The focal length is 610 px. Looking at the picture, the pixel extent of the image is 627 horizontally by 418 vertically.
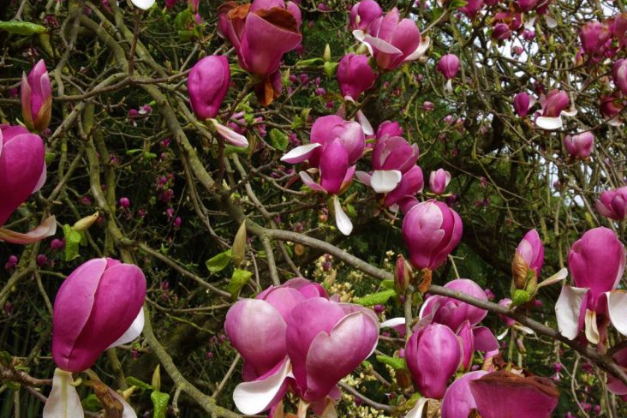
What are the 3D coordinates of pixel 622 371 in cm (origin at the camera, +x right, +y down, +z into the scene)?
(31, 16, 59)

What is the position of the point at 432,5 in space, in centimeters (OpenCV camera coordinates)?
(48, -82, 248)

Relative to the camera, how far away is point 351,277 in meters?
2.82

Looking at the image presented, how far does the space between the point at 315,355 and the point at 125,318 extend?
0.55 feet

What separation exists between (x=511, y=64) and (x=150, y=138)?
5.55 ft

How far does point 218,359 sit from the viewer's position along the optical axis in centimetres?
281

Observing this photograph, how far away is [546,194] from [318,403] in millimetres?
2042

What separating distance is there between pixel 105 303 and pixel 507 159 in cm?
232

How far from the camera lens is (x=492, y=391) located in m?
0.49

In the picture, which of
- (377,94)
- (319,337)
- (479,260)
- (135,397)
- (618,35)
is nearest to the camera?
(319,337)

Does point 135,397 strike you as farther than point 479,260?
No

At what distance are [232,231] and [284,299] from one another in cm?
209

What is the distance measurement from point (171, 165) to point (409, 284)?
6.33 ft

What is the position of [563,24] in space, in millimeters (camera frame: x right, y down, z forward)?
(983, -726, 2397)

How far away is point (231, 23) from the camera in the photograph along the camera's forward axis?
2.54ft

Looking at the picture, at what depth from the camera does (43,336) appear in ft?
6.32

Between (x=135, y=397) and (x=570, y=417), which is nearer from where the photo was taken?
(x=135, y=397)

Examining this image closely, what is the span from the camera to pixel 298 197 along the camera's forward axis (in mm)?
1088

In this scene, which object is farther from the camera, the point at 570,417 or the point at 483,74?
the point at 570,417

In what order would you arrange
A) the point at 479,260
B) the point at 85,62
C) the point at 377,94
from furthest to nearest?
1. the point at 479,260
2. the point at 85,62
3. the point at 377,94

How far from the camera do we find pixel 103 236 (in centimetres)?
260

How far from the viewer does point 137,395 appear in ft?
6.80

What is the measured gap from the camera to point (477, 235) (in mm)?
3201
